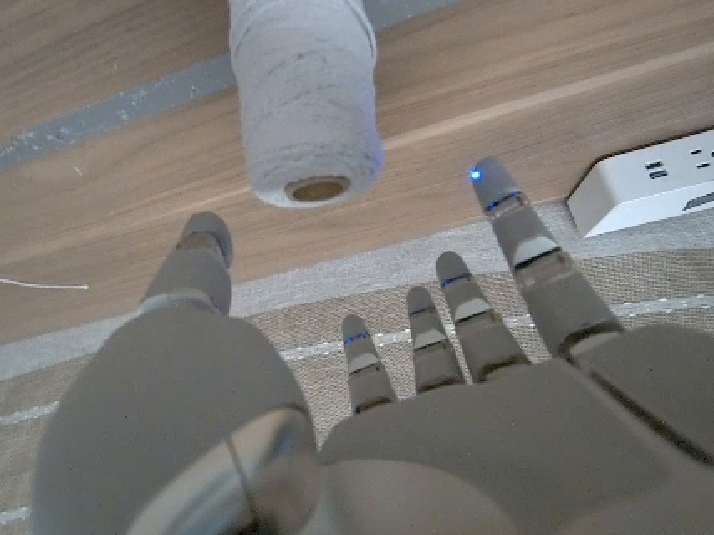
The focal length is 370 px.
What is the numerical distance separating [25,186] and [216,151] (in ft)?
0.438

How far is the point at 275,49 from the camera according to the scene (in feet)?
0.398

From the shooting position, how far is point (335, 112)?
122mm

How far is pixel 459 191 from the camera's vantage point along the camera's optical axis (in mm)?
361

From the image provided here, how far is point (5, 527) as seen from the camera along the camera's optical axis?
0.379 meters

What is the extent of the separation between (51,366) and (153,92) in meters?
0.426

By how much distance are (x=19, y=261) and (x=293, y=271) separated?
0.859ft

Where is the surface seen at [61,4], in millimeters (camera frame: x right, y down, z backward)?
(-129, -105, -158)

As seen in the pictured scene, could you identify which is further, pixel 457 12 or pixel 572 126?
pixel 572 126

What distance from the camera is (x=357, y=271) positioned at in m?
0.423

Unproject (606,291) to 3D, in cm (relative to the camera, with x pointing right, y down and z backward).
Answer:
(23.3, 2.3, -37.0)

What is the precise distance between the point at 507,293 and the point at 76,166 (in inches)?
14.89

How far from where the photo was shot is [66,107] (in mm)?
199

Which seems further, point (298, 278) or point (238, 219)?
point (298, 278)

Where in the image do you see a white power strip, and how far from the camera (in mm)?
[684,168], 338 mm

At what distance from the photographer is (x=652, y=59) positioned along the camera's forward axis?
0.270 metres

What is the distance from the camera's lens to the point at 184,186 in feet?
0.901

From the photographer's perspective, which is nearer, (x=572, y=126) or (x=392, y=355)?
(x=572, y=126)
